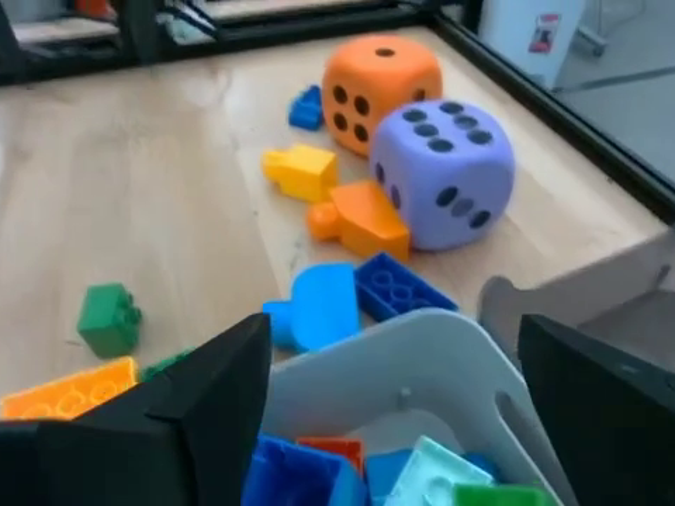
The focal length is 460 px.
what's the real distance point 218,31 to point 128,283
About 14.4 inches
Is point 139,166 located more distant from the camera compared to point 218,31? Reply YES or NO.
NO
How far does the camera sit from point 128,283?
About 12.3 inches
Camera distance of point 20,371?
About 10.6 inches
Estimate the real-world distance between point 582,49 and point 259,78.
About 104.7 inches
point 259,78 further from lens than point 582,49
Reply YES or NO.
NO
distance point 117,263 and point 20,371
About 3.5 inches
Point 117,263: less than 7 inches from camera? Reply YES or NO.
NO
